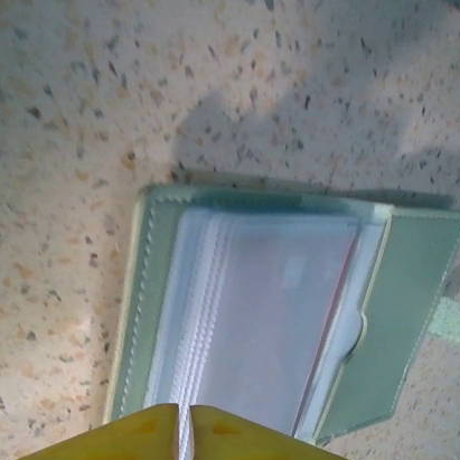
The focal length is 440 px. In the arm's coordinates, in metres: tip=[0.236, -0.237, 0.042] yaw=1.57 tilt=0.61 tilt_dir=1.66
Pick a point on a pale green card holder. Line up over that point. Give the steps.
Pale green card holder: pixel (420, 237)
Where the gripper would land: (131, 372)
Offset right in the image ≈ 0.124 m
Offset up in the image ≈ 0.011 m
Image right, in the arm's axes = (cos(yaw), sin(yaw)) = (cos(1.57), sin(1.57)) = (0.001, 1.000)
Image up, in the arm's axes = (-sin(yaw), cos(yaw)) = (-1.000, 0.001)
Move = offset right * image right + offset up * image up = 0.124 * (0.001, 1.000) + 0.011 * (-1.000, 0.001) = (-0.011, 0.124) m
New position = tip + move = (0.236, -0.237) + (-0.011, 0.124) = (0.225, -0.113) m
Distance to move = sqrt((-0.011)^2 + 0.124^2) = 0.124 m
Lined up already (within 0.02 m)? 0.124 >= 0.02, so no
